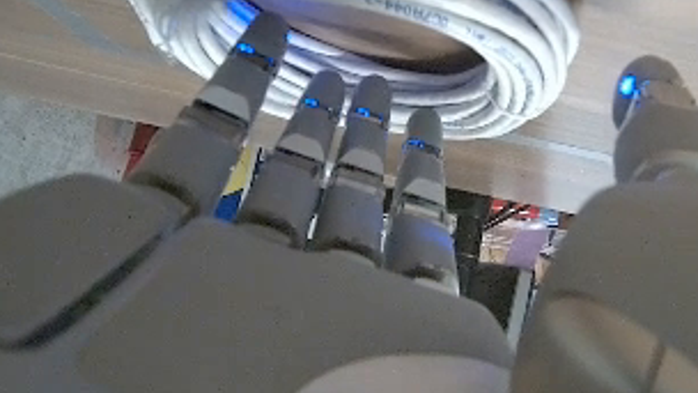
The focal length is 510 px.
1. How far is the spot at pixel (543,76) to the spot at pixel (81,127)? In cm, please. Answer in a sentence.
That's roughly 75.9 centimetres.
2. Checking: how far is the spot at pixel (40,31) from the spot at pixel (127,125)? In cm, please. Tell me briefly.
60.7 centimetres or so.
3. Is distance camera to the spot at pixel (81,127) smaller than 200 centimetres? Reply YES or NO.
YES
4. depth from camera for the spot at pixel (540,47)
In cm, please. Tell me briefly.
Roughly 13.2 centimetres from the viewpoint.
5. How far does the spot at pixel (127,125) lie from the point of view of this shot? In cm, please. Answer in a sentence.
It's about 89.7 centimetres away.
